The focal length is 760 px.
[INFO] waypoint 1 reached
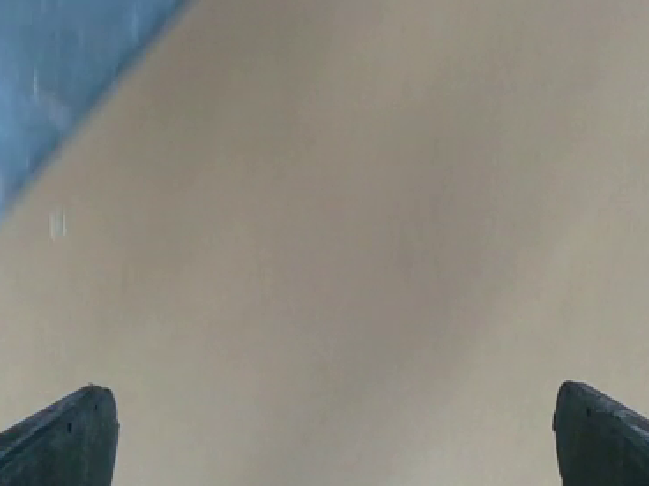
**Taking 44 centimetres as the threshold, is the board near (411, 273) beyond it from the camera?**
No.

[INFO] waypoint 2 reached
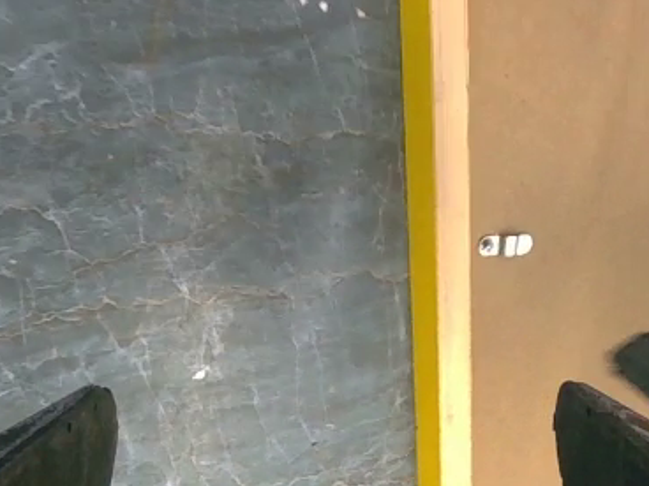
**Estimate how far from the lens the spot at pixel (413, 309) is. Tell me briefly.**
29.6 centimetres, roughly.

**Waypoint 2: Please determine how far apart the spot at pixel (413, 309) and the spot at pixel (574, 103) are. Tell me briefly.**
About 10.3 centimetres apart.

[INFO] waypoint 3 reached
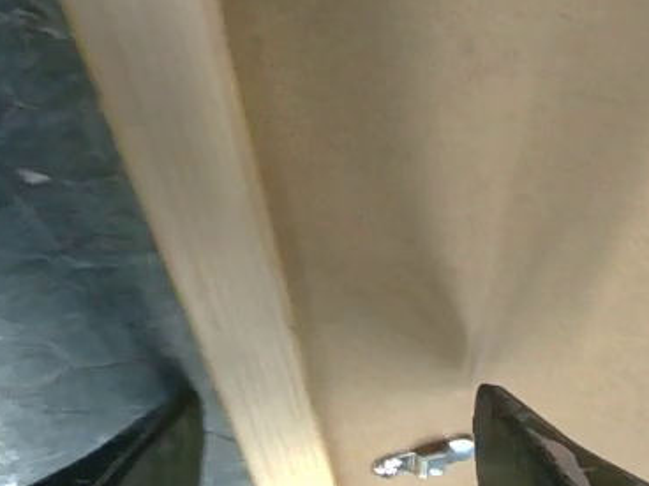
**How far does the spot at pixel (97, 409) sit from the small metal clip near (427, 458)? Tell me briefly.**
Straight line: 7.8 centimetres.

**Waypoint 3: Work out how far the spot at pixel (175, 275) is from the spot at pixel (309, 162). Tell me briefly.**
Approximately 2.9 centimetres.

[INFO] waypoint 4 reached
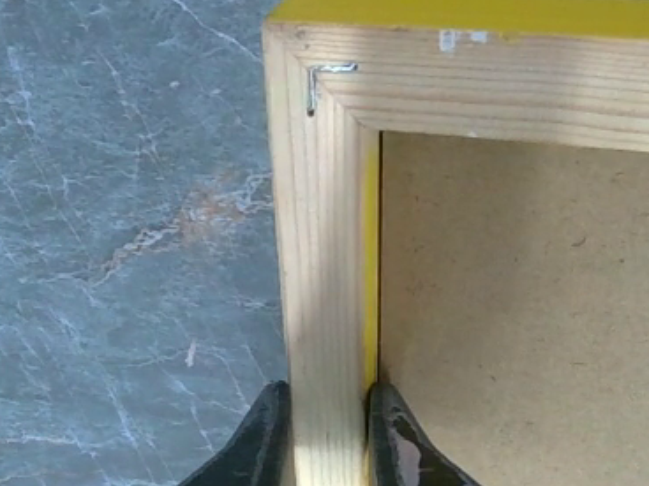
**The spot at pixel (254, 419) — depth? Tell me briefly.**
Maybe 12.0 centimetres.

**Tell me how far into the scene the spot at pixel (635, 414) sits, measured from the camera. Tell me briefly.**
That's 14.3 centimetres.

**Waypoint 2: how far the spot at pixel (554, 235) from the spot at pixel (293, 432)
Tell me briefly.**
That's roughly 13.3 centimetres.

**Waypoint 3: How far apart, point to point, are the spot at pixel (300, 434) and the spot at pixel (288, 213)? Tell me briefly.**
I'd say 5.7 centimetres.

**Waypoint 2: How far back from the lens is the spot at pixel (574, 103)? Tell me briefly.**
I'd say 30.3 centimetres.

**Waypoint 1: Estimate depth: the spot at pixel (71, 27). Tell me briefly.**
The depth is 22.3 centimetres.

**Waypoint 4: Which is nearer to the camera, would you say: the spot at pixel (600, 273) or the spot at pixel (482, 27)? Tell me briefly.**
The spot at pixel (482, 27).

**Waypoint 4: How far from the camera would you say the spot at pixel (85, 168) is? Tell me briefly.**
15.2 centimetres from the camera.

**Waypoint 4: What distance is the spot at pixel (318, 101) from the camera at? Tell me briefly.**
Maybe 11.4 centimetres.

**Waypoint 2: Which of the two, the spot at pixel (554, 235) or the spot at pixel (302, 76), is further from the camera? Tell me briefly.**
That would be the spot at pixel (554, 235).

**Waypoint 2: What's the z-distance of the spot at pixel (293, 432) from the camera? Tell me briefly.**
It's roughly 29.0 centimetres from the lens.

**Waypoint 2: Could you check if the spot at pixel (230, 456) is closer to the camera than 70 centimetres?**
Yes.

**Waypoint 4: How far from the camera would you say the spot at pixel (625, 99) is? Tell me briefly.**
Depth: 10.3 centimetres.

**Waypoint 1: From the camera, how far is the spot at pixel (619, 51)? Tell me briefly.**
I'd estimate 27.8 centimetres.

